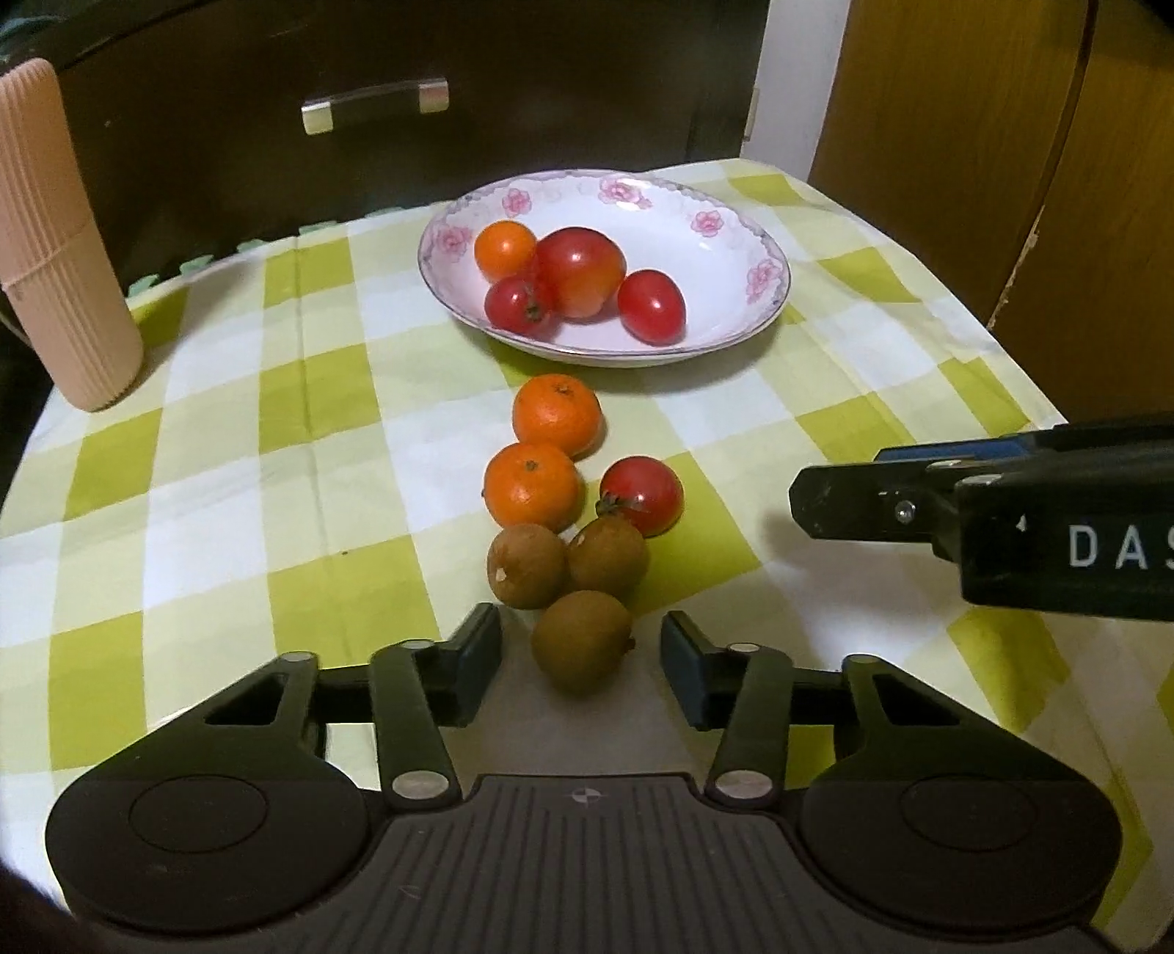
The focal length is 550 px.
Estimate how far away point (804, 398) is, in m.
0.243
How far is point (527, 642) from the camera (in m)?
0.167
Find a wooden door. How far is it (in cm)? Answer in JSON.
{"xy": [990, 183], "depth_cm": 50.2}
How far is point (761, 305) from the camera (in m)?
0.239
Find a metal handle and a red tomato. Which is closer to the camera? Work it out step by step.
Metal handle: pixel (374, 102), depth ≈ 24.8 cm
Red tomato: pixel (642, 494), depth ≈ 18.0 cm
Comparison: 18.0 < 24.8
Answer: red tomato
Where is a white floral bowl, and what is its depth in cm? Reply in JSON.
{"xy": [734, 219], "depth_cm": 28.0}
